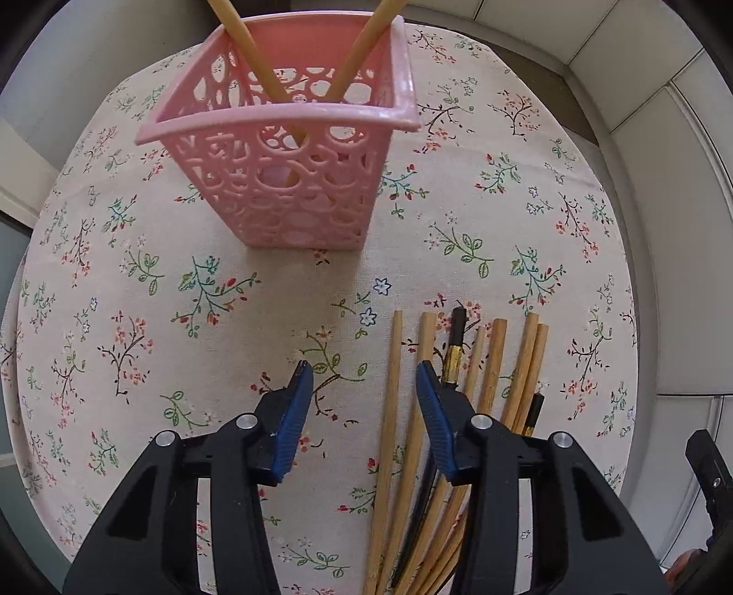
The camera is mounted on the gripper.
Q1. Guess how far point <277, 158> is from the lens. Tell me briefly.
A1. That's 7.1 cm.

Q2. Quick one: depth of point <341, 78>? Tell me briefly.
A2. The camera is 8.2 cm from point <341, 78>.

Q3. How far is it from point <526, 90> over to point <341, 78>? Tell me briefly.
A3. About 23.0 cm.

